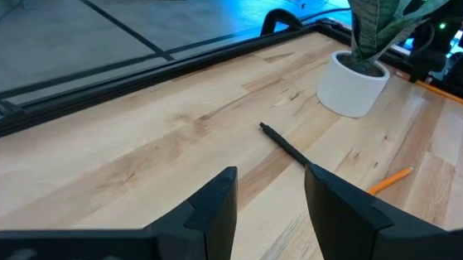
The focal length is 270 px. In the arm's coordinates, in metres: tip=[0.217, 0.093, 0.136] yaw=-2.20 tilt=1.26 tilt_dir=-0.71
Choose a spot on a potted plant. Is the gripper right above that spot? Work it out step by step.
Potted plant: at (352, 84)
Going straight down, the gripper lands: below the image
Gap right in the image ≈ 0.177 m
Gap up in the image ≈ 0.292 m
Image right, in the arm's axes = (cos(yaw), sin(yaw)) = (cos(-2.20), sin(-2.20)) = (-0.589, -0.808)
Image up, in the arm's axes = (-sin(yaw), cos(yaw)) = (0.808, -0.589)
Move = gap right × image right + gap up × image up = 0.177 × (-0.589, -0.808) + 0.292 × (0.808, -0.589) = (0.132, -0.315) m
New position = tip + move = (0.217, 0.093) + (0.132, -0.315) = (0.349, -0.222) m
Length of the move = √(0.132² + (-0.315)²) = 0.342 m
Lined up (within 0.02 m)? 0.342 ≥ 0.02, so no
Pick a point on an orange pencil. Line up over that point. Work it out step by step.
Orange pencil: at (400, 175)
Going straight down, the gripper lands: below the image
Gap right in the image ≈ 0.232 m
Gap up in the image ≈ 0.167 m
Image right, in the arm's axes = (cos(yaw), sin(yaw)) = (cos(-2.20), sin(-2.20)) = (-0.589, -0.808)
Image up, in the arm's axes = (-sin(yaw), cos(yaw)) = (0.808, -0.589)
Move = gap right × image right + gap up × image up = 0.232 × (-0.589, -0.808) + 0.167 × (0.808, -0.589) = (-0.002, -0.286) m
New position = tip + move = (0.217, 0.093) + (-0.002, -0.286) = (0.215, -0.193) m
Length of the move = √((-0.002)² + (-0.286)²) = 0.286 m
Already lined up (within 0.02 m)? 0.286 ≥ 0.02, so no
